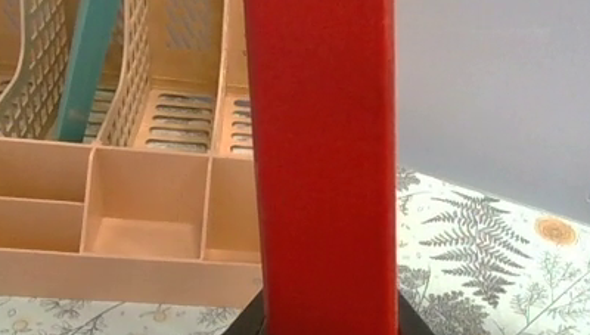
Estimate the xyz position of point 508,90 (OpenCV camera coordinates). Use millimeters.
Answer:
(220, -79, 644)

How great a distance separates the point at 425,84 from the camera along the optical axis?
67.3 cm

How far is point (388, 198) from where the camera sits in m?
0.088

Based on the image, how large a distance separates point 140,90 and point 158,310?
27.0cm

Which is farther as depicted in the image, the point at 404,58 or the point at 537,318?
the point at 404,58

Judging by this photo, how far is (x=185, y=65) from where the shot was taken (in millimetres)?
698

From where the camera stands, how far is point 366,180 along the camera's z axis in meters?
0.087

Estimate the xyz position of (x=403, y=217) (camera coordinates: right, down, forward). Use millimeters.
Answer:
(100, 46, 572)

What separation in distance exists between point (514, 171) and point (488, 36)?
5.93 inches

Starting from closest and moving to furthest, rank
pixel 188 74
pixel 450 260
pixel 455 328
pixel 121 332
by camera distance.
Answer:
1. pixel 121 332
2. pixel 455 328
3. pixel 450 260
4. pixel 188 74

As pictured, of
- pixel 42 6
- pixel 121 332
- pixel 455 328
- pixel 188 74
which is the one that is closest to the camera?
pixel 121 332

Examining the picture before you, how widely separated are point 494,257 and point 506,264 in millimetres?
12

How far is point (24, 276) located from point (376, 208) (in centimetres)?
40.8

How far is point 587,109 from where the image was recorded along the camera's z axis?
0.622m

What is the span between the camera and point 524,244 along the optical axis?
0.559 meters

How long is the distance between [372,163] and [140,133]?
576 mm

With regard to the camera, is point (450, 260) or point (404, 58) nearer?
point (450, 260)

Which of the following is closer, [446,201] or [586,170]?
[446,201]

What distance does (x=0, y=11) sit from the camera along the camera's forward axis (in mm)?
658

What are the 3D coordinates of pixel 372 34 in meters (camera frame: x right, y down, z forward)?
(0.010, -0.017, 0.083)

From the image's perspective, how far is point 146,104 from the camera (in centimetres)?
67.5

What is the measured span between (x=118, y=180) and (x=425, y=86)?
35.0 cm

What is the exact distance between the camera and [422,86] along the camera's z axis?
67.6 cm
